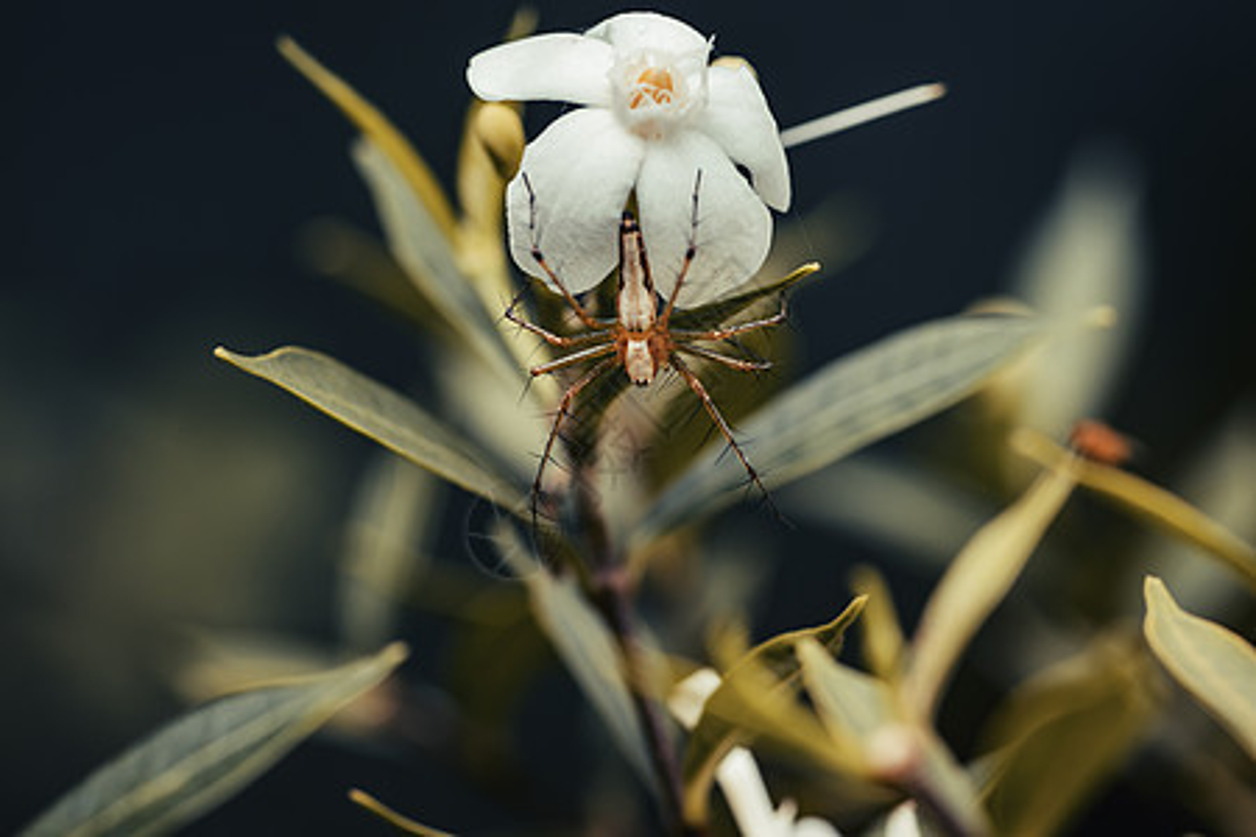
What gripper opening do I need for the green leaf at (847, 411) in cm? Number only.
0.6
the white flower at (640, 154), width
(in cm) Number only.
1.9
